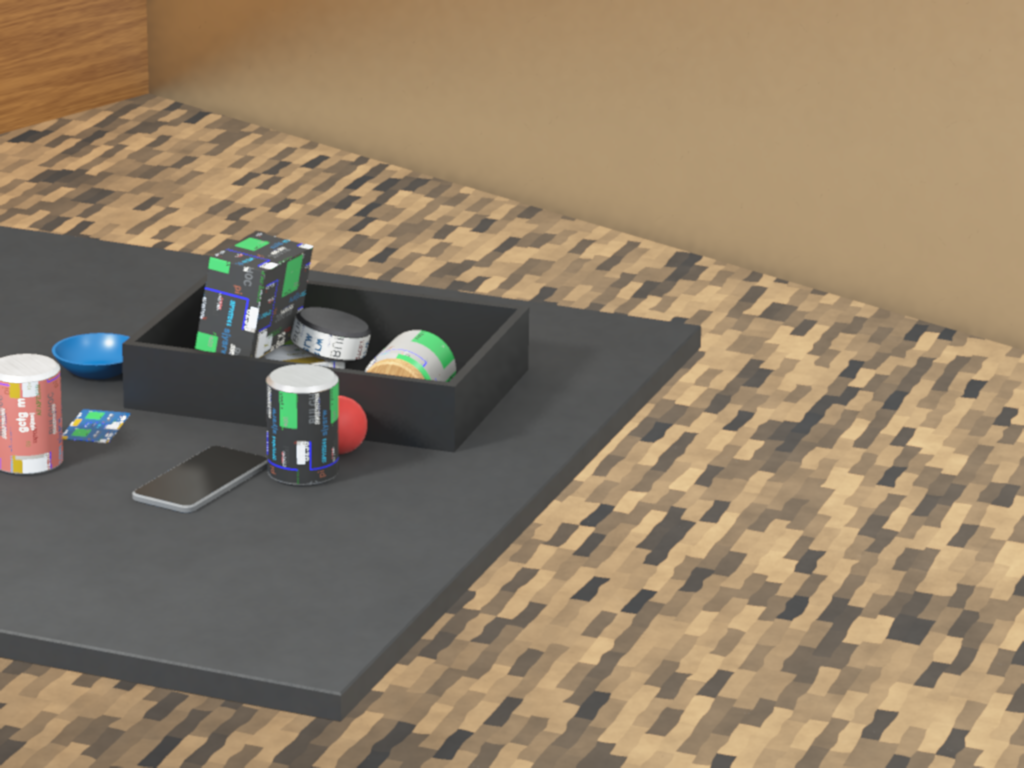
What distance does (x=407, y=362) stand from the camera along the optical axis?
3.74m

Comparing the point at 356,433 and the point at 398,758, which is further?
the point at 398,758

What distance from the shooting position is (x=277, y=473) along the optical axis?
3618 mm

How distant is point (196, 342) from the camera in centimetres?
380.2

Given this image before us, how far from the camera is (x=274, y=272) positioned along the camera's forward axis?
3792 millimetres

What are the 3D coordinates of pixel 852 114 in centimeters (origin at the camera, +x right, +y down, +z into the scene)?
(59.8, -47.3, 615.2)

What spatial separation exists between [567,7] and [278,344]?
2.78 metres

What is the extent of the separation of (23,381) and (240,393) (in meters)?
0.27

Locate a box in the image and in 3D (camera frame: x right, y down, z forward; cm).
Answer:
(253, 296), at (-27.8, -9.4, 377.0)

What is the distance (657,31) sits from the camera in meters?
6.41

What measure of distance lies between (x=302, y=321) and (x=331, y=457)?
28.7cm

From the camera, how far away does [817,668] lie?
485.6 centimetres

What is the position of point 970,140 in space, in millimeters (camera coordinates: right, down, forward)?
(785, -417, 5995)

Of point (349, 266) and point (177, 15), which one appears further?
point (177, 15)

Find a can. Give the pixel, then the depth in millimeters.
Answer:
(302, 425), 3588 millimeters

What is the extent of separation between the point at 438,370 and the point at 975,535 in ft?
5.67

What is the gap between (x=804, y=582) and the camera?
16.810 ft

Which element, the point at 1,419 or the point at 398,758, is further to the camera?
the point at 398,758

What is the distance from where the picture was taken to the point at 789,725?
15.393 feet
